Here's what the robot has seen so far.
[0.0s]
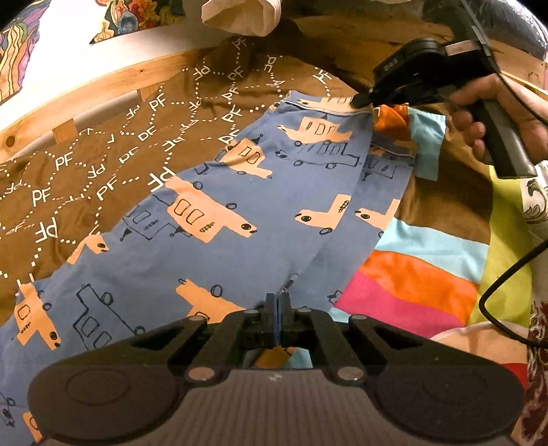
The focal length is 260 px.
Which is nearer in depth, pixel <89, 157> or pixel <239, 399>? pixel <239, 399>
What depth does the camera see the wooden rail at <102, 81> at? about 316 mm
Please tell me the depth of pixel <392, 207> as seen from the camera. about 223 mm
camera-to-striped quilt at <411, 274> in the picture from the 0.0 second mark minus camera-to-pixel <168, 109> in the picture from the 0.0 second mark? about -185 mm
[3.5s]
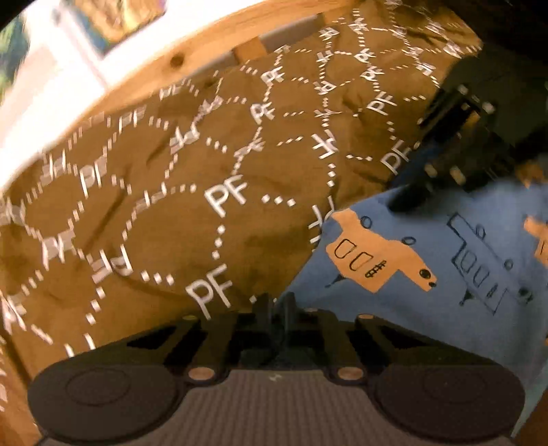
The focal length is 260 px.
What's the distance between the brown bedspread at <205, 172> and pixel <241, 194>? about 48 mm
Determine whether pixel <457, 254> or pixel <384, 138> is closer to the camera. pixel <457, 254>
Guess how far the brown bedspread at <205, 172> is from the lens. about 208 mm
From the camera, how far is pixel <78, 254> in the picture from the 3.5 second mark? about 152 mm
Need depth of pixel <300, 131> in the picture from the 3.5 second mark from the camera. about 234 mm
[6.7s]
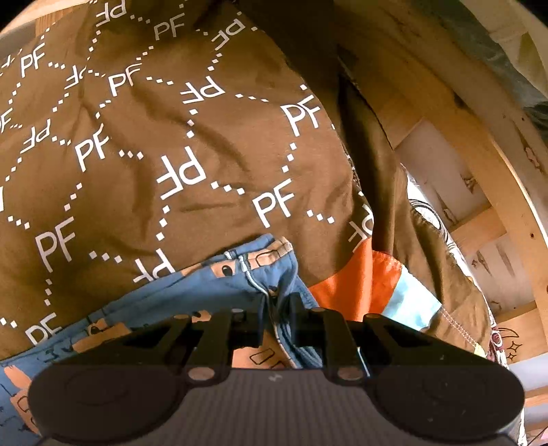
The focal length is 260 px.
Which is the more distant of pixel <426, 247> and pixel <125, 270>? pixel <426, 247>
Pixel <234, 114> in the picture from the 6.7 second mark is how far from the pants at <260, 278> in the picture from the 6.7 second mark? about 112 mm
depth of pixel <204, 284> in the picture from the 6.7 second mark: about 160 mm
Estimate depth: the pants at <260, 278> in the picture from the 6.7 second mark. about 162 mm
